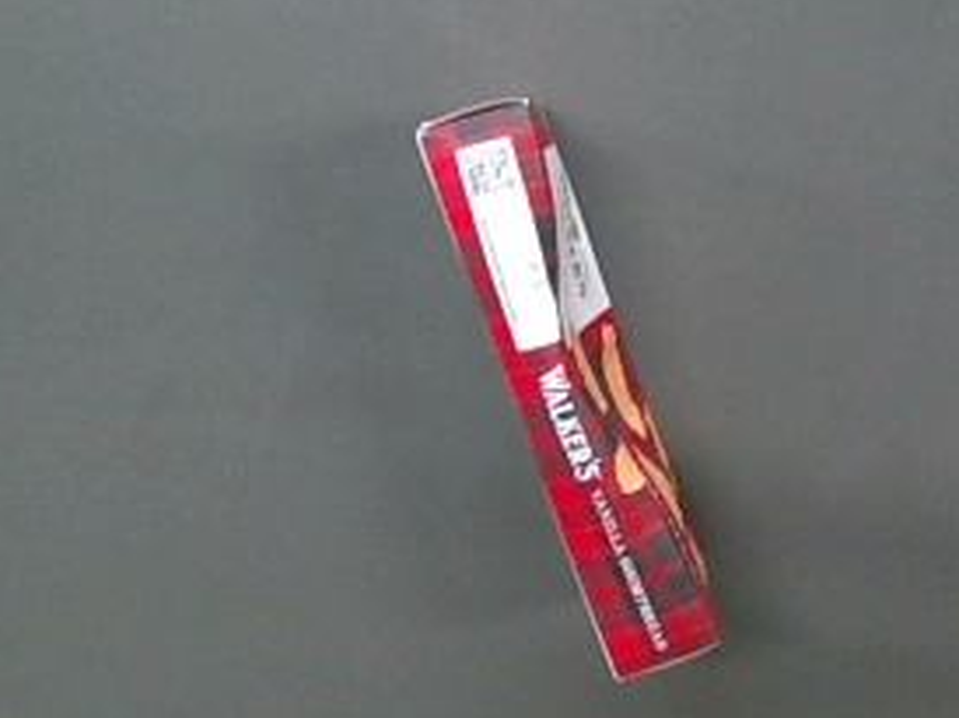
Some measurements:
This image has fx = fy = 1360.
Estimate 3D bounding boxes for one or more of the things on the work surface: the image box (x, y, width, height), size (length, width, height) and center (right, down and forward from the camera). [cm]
red Walkers box: [416, 98, 302, 581], [21.1, 4.4, 10.7], [3.9, 0.5, 52.6] cm

